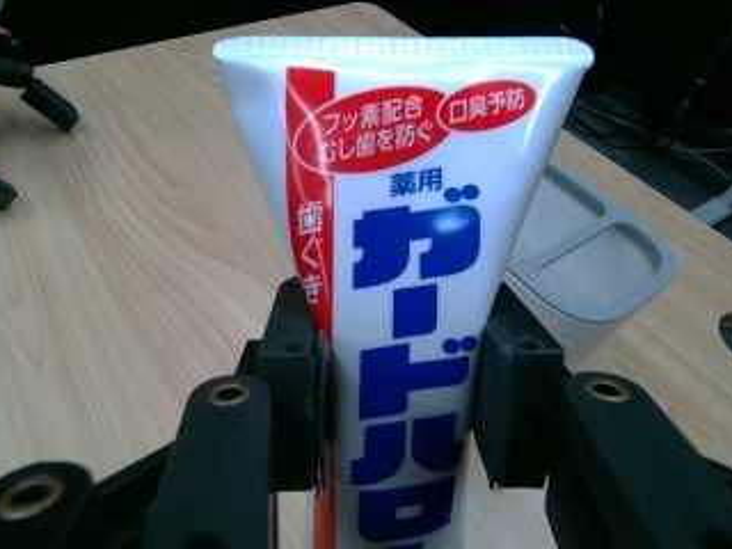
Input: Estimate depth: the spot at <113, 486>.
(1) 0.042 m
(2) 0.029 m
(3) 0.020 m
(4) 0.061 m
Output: 4
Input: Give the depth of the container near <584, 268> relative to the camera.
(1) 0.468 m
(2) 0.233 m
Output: 2
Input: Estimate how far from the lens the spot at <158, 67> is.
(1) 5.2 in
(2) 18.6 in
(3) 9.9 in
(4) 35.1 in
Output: 2
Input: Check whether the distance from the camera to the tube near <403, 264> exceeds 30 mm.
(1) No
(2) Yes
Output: 2
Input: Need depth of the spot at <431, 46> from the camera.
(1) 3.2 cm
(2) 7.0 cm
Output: 2
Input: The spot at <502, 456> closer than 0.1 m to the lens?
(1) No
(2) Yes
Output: 2
